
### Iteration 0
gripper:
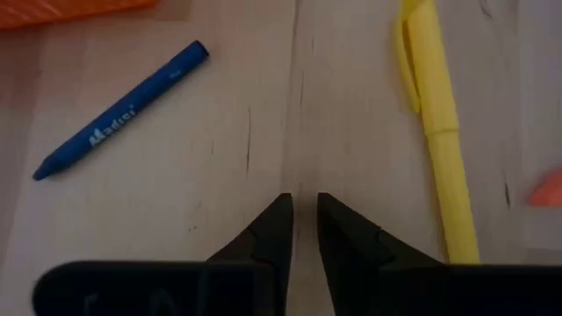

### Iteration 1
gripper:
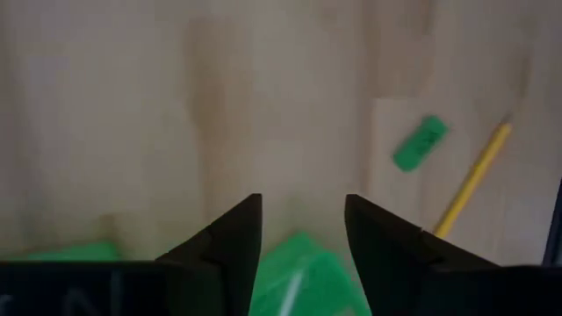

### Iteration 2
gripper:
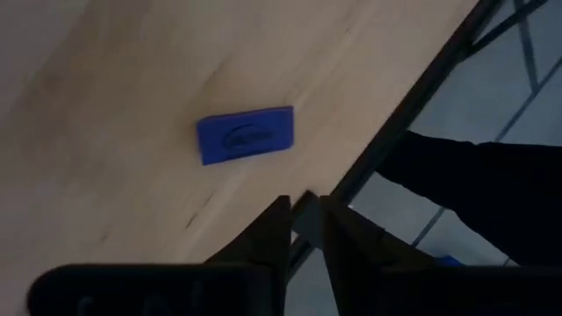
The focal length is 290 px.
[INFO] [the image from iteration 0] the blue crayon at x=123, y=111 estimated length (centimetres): 8.3
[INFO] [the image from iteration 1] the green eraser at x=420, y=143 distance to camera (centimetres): 23.8
